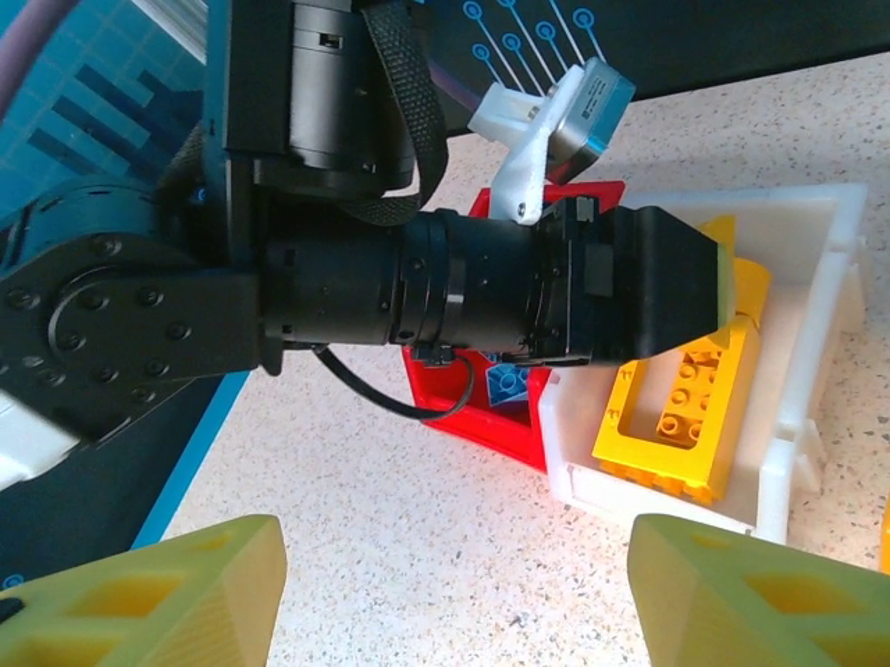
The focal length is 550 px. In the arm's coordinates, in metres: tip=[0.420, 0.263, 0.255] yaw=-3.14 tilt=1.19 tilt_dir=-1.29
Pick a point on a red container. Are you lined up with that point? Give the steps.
Red container: at (480, 417)
Going straight down, the gripper lands at: (754, 665)
Offset right in the picture ≈ -0.113 m
Offset up in the picture ≈ 0.145 m
Picture right, in the arm's axes = (cos(yaw), sin(yaw)) = (cos(-3.14), sin(-3.14)) = (-1.000, -0.002)
Picture up, in the arm's axes = (-sin(yaw), cos(yaw)) = (0.002, -1.000)
Move = offset right × picture right + offset up × picture up = -0.113 × (-1.000, -0.002) + 0.145 × (0.002, -1.000) = (0.113, -0.145) m
Target = tip + move = (0.420, 0.263) + (0.113, -0.145) = (0.533, 0.118) m
Distance to move = √(0.113² + (-0.145)²) = 0.184 m
Lined up (within 0.02 m)? 0.184 ≥ 0.02, so no
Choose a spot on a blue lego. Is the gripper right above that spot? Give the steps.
Blue lego: at (508, 382)
Going straight down, the gripper lands at: (754, 665)
Offset right in the picture ≈ -0.102 m
Offset up in the picture ≈ 0.179 m
Picture right, in the arm's axes = (cos(yaw), sin(yaw)) = (cos(-3.14), sin(-3.14)) = (-1.000, -0.002)
Picture up, in the arm's axes = (-sin(yaw), cos(yaw)) = (0.002, -1.000)
Move = offset right × picture right + offset up × picture up = -0.102 × (-1.000, -0.002) + 0.179 × (0.002, -1.000) = (0.102, -0.179) m
Target = tip + move = (0.420, 0.263) + (0.102, -0.179) = (0.522, 0.084) m
Distance to move = √(0.102² + (-0.179)²) = 0.206 m
Lined up (within 0.02 m)? 0.206 ≥ 0.02, so no
